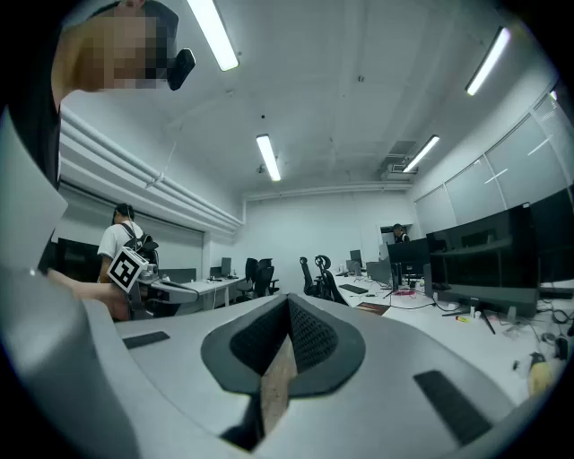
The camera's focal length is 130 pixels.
The range from the camera to the point at <330, 180> is 377 cm.
A string stretched from the point at <330, 180> to the point at <287, 120> would measure 217 cm.
The range from the camera to the point at <216, 254> is 291 cm.
